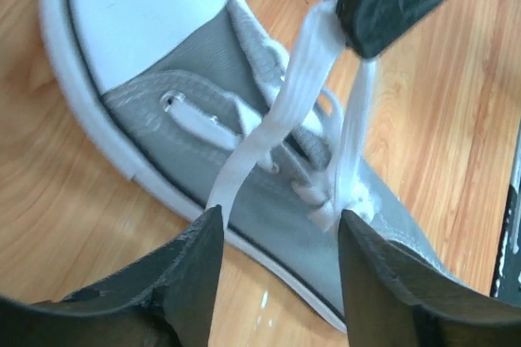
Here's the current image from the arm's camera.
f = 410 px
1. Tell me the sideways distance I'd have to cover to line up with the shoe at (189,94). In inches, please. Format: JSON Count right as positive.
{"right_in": -1.5}
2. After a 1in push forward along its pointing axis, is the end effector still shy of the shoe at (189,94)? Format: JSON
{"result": true}
